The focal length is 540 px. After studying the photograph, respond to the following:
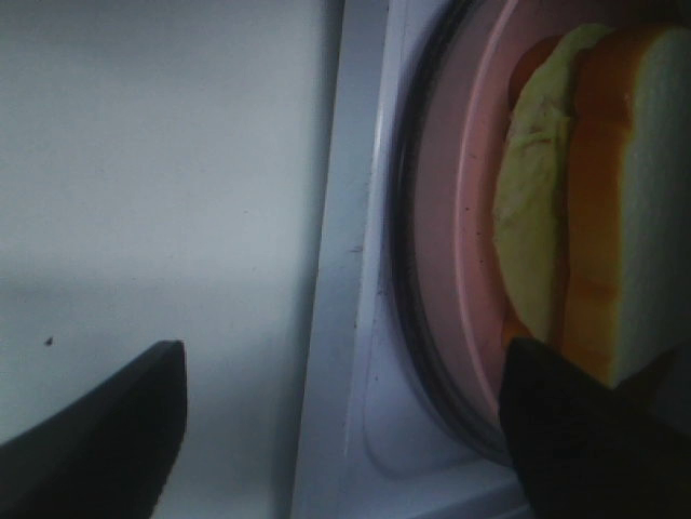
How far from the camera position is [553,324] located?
21.6cm

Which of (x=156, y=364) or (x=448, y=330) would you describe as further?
(x=448, y=330)

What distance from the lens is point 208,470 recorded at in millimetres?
216

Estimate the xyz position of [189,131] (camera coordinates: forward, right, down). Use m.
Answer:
(0.196, -0.057, -0.039)

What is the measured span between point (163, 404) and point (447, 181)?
10.4 centimetres

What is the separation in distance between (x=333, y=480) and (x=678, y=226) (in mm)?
161

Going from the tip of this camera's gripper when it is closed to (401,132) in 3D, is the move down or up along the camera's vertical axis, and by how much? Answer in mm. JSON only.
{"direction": "up", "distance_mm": 68}

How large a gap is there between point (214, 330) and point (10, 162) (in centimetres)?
9.0

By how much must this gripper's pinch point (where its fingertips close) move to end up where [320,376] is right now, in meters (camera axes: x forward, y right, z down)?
(0.078, -0.010, 0.020)

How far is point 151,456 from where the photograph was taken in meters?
0.099

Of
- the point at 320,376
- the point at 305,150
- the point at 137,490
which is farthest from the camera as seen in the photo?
the point at 305,150

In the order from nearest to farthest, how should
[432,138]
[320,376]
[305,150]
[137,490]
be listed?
[137,490]
[432,138]
[320,376]
[305,150]

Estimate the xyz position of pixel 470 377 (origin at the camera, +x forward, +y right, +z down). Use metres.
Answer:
(0.191, 0.044, 0.049)

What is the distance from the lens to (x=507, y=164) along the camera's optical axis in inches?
7.77

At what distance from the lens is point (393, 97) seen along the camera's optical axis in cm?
18.5

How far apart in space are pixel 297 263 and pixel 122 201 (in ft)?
0.244

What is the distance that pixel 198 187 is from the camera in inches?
7.90

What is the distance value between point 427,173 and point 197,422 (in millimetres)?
130

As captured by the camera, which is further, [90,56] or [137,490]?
[90,56]

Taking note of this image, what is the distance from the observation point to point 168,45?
0.190m

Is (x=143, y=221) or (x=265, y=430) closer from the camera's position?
(x=143, y=221)

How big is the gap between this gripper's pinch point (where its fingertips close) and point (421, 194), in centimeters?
7.9

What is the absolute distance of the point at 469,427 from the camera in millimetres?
218

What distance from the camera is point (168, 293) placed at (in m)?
0.199

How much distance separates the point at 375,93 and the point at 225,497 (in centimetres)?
17.0

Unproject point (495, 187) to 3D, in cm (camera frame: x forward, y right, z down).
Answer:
(20.3, 5.6, -1.9)

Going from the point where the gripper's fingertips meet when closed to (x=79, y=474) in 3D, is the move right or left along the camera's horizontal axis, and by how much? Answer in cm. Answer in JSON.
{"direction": "left", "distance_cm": 3.6}
